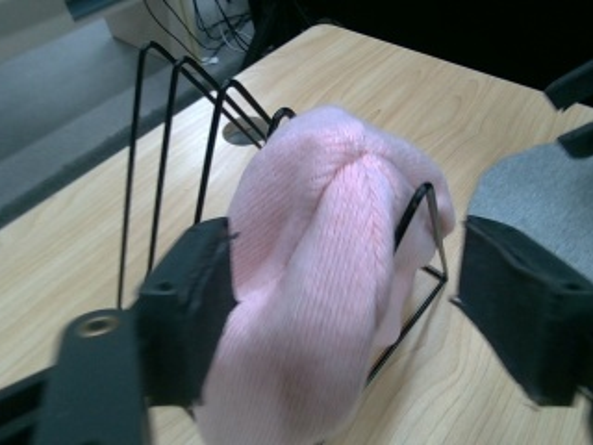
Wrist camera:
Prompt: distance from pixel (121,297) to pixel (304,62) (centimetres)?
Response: Approx. 36.4 cm

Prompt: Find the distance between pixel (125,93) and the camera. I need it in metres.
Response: Approx. 1.536 m

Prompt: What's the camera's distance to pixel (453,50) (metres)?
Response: Approx. 1.318 m

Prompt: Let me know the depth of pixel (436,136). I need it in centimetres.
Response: Approx. 41.0 cm

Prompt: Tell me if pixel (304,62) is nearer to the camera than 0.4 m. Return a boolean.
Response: False

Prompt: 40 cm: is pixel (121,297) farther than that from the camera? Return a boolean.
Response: False

